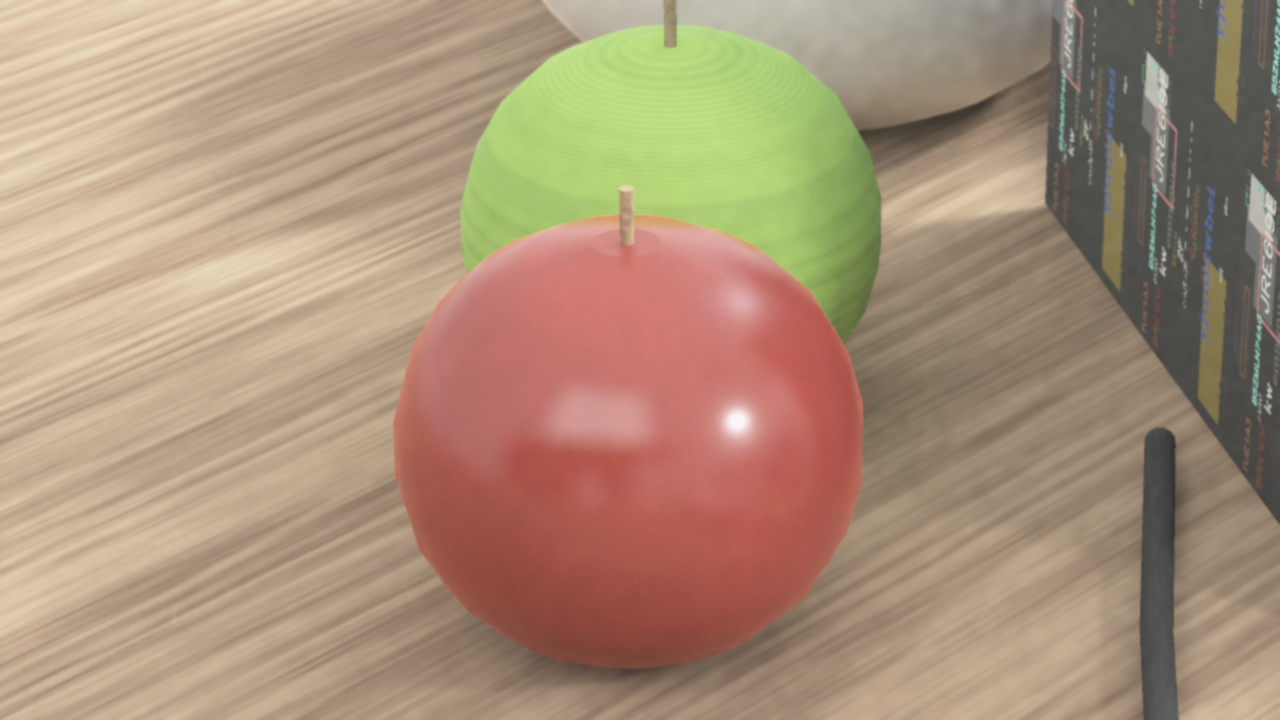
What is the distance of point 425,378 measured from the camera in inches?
27.60

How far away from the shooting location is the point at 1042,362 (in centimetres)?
83.5

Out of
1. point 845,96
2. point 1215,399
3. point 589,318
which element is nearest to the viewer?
point 589,318

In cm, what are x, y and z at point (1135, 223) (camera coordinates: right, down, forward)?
(10.2, -2.8, 84.1)

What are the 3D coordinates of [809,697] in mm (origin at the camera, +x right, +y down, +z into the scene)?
(30, 59, 715)

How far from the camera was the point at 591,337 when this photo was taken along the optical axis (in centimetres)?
68.4

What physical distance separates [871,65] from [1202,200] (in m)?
0.12

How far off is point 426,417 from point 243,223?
8.43 inches

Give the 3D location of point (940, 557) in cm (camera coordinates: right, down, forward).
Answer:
(5.6, 3.7, 76.0)

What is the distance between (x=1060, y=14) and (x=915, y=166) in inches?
2.49

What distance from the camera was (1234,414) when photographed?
0.79m

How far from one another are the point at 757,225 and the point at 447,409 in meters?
0.10

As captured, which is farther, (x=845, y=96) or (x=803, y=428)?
(x=845, y=96)

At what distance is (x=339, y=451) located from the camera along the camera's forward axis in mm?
802

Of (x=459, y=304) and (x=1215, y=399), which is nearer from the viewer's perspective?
(x=459, y=304)

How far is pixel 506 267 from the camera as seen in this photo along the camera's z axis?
0.70 meters

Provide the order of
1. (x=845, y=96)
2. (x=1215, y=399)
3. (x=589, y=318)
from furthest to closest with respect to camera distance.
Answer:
(x=845, y=96)
(x=1215, y=399)
(x=589, y=318)

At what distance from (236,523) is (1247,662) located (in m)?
0.19

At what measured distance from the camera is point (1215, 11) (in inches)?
30.60

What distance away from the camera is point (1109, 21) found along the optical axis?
84.5 centimetres

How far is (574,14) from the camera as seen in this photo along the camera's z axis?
925 millimetres

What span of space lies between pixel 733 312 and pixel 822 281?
0.09 meters
